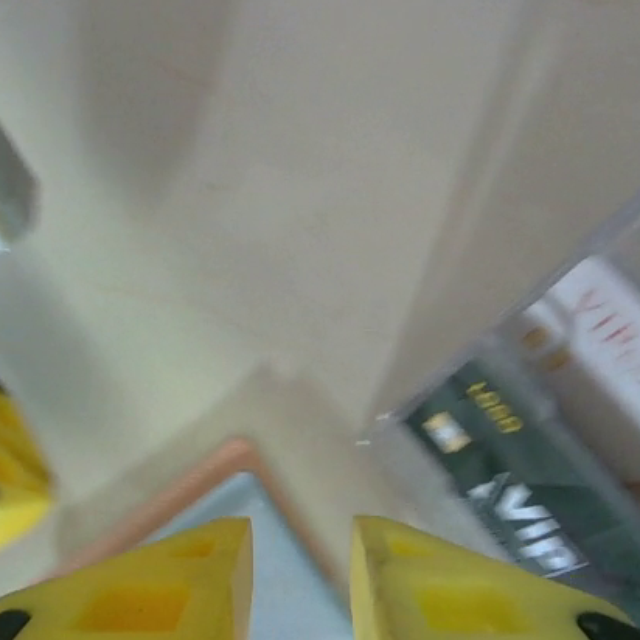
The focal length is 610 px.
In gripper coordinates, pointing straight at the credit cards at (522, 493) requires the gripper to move down.
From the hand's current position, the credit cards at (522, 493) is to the right.
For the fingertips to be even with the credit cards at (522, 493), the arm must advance 2.2in.
